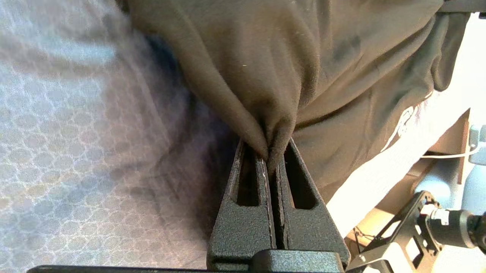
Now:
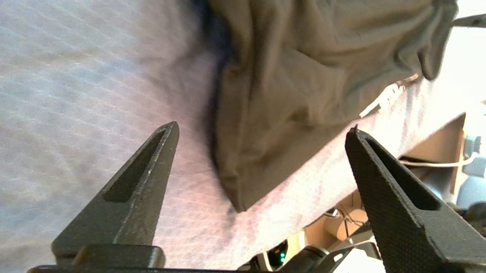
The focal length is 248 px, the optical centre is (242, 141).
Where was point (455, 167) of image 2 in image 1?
[462, 158]
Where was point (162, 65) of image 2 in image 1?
[144, 171]
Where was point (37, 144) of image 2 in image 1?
out of view
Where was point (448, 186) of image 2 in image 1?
[455, 176]
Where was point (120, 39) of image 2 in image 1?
[90, 155]
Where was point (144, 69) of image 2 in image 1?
[124, 183]
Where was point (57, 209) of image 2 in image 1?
out of view
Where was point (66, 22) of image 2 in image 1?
[19, 159]
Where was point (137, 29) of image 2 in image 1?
[109, 138]
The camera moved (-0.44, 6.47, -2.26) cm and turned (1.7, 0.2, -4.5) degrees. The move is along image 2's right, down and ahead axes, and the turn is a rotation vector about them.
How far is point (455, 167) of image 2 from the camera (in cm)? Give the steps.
Match in image 1: (462, 158)
Lens distortion: small
Corrected for the turn = (462, 158) rotated by (-1.7, -0.2, 4.5) degrees = (459, 183)
Parallax in y = 183 - 167 = 16 px
Pixels from centre = 183 - 141 = 42 px
Depth = (focal length * move down - pixels from centre * move ahead) / parallax = (248 * 6.47 - 42 * (-2.26)) / 16 = (1604.56 - (-94.92)) / 16 = 1699.48 / 16 = 106.2 cm
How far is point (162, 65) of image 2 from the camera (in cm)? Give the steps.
Match in image 1: (144, 171)
Lens distortion: small
Corrected for the turn = (144, 171) rotated by (-1.7, -0.2, 4.5) degrees = (140, 171)
Parallax in y = 171 - 65 = 106 px
Pixels from centre = 171 - 141 = 30 px
Depth = (focal length * move down - pixels from centre * move ahead) / parallax = (248 * 6.47 - 30 * (-2.26)) / 106 = (1604.56 - (-67.8)) / 106 = 1672.36 / 106 = 15.8 cm
